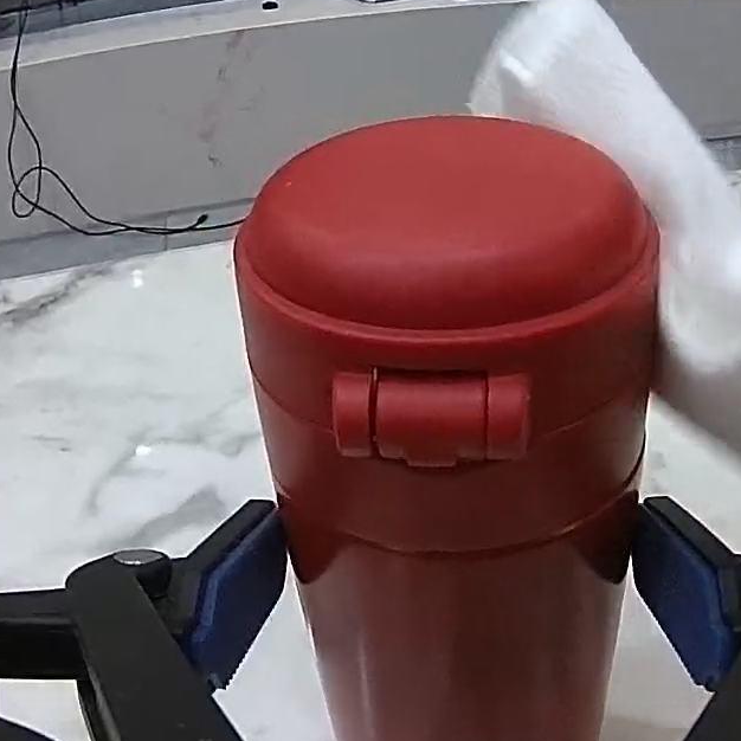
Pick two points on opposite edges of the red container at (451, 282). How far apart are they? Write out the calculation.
Actual span ≈ 5.2 cm
Opposite edges: (265, 437), (643, 437)
Apparent span = 643 - 265 = 378 px
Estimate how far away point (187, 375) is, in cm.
39.2
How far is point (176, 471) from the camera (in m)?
0.337
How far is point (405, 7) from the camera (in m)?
1.448
